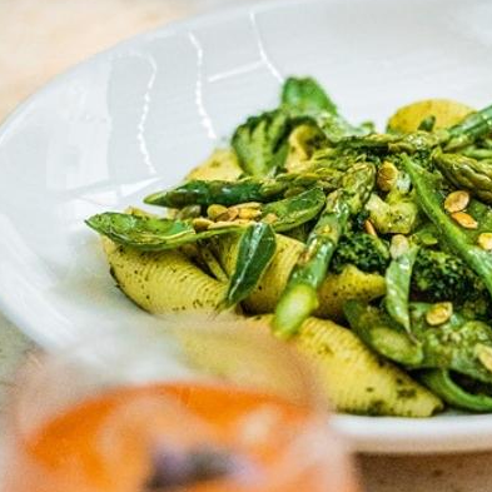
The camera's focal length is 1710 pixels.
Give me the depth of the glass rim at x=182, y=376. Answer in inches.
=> I'd say 15.2 in.
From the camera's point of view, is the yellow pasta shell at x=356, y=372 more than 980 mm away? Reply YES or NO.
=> NO.
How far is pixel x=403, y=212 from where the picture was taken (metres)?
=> Somewhere near 0.571 m.
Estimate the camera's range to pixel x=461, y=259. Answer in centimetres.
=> Looks like 54.8 cm.
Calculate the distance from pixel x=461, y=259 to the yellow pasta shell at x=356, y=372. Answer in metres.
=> I get 0.065 m.
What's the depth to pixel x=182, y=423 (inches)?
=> 14.7 in or so.
